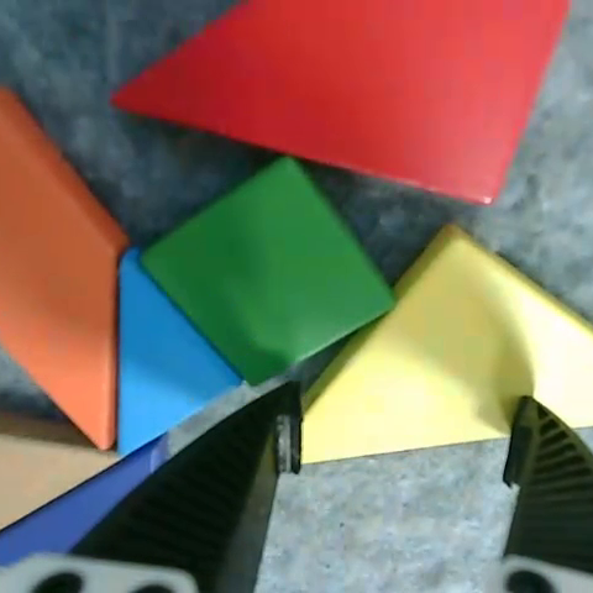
Carrying the green square @ (268, 272) to the light blue triangle @ (172, 373) means a horizontal move to the left in the frame.
Moving the large yellow triangle @ (475, 339) over to the light blue triangle @ (172, 373) requires a horizontal shift in the frame to the left.
Vertical direction in the photo, the light blue triangle @ (172, 373) to the green square @ (268, 272): up.
